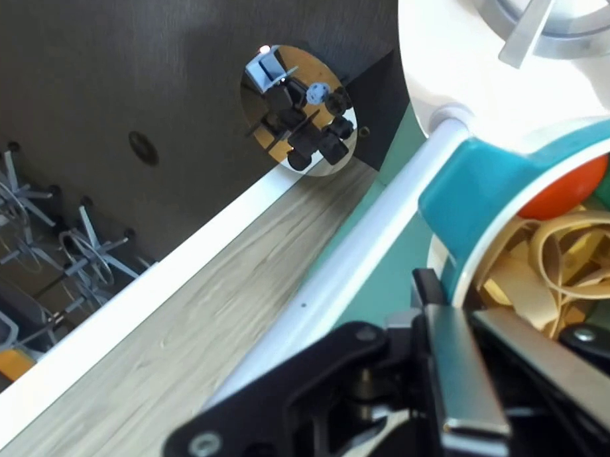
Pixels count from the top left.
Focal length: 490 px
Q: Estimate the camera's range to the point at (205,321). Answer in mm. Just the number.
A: 1353
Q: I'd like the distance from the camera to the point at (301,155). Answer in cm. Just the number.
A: 163.9
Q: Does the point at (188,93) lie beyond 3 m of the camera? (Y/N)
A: N
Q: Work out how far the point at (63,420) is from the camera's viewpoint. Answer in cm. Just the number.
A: 113.8
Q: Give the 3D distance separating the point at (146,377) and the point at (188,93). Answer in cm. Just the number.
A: 146.7
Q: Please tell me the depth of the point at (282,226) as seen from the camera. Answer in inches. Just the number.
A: 65.5
